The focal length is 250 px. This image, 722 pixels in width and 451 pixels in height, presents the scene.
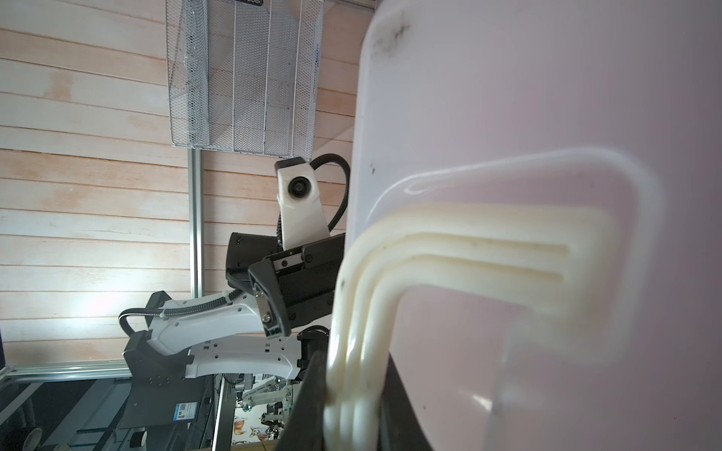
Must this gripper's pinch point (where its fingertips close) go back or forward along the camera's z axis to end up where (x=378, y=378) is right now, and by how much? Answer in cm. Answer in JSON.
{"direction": "back", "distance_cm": 2.1}

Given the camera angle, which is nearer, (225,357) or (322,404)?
(322,404)

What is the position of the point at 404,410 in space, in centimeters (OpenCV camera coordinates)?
(1.5, 4.3, 6.1)

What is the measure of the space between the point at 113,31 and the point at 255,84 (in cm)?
33.2

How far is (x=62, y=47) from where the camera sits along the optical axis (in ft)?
1.870

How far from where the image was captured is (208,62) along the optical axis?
591 mm

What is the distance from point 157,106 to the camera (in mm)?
637

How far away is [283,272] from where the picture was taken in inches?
9.85

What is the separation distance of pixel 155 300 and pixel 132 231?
40.1cm

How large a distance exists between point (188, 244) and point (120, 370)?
1.389 ft

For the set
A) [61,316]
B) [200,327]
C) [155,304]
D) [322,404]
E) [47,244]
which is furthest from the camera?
[61,316]

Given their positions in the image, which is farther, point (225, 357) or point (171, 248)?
point (171, 248)

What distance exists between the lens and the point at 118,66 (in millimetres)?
600

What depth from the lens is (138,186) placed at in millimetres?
670

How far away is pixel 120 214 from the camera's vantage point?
0.675 m

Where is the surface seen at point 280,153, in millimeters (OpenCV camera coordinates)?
(-162, -164, 651)

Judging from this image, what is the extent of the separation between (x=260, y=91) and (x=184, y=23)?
0.185 meters

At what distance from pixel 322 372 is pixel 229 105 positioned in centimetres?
68.4

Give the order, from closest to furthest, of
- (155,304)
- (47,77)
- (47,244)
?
(155,304), (47,77), (47,244)

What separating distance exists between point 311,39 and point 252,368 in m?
0.650

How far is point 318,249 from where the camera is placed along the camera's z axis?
245 mm

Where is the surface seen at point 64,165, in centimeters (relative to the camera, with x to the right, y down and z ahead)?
(-68.8, -12.9, 62.4)

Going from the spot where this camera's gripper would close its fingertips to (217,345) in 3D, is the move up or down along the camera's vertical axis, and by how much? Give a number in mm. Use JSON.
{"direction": "down", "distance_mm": 154}

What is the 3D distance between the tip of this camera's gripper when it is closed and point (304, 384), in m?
0.025

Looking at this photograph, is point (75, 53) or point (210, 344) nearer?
point (210, 344)

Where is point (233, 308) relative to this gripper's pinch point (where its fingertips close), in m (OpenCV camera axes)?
(-0.156, 0.067, 0.268)

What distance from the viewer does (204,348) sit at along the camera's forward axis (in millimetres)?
435
